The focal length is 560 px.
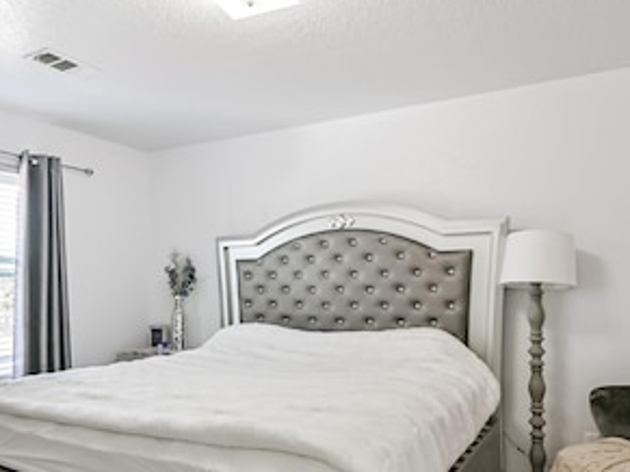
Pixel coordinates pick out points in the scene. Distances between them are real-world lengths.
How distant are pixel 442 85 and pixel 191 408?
8.12ft

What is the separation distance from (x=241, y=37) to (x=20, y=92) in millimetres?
1543

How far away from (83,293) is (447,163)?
110 inches

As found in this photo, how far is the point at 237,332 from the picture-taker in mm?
3672

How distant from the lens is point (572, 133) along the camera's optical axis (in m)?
3.41

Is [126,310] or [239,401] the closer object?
[239,401]

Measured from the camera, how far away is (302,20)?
261 cm

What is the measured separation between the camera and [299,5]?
247 cm

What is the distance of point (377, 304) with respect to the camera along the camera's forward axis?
143 inches

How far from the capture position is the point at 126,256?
4569 millimetres

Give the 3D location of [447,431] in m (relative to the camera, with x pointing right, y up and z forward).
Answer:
(0.49, -0.76, 2.14)

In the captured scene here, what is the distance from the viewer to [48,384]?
2327 millimetres

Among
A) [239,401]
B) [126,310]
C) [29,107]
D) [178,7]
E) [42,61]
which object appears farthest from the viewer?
[126,310]

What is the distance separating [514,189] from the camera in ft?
11.5

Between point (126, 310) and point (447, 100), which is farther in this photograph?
point (126, 310)

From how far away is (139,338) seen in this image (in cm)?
464

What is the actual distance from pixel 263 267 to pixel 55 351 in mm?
1582

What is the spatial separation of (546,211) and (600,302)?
59 cm

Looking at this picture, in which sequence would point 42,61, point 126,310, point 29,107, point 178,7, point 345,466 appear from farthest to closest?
point 126,310, point 29,107, point 42,61, point 178,7, point 345,466

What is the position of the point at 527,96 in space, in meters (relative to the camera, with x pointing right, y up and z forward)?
(1.22, 0.81, 3.53)

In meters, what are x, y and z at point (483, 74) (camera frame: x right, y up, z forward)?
(0.92, 0.89, 3.34)

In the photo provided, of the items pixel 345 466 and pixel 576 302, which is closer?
pixel 345 466

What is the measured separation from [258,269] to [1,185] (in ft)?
6.17
